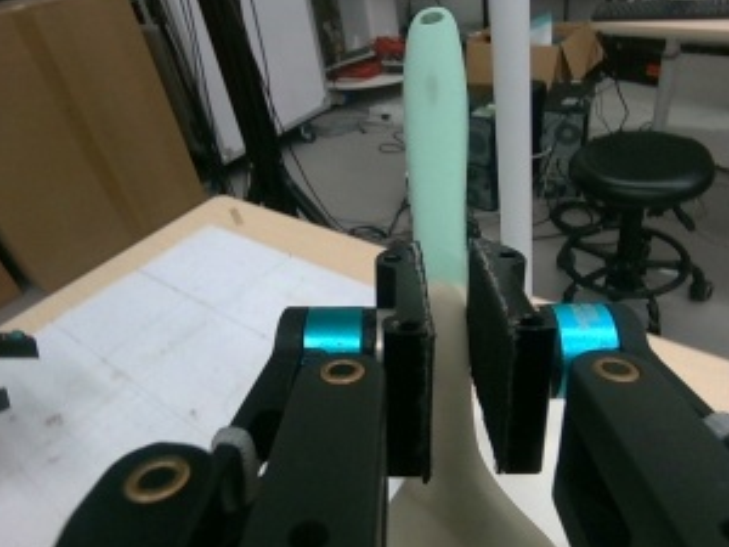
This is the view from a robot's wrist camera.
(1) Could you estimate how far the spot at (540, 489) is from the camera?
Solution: Somewhere near 0.400m.
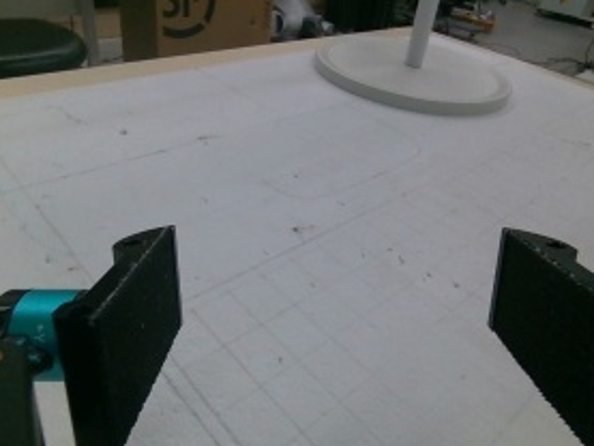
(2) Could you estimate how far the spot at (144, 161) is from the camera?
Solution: Somewhere near 0.306m.
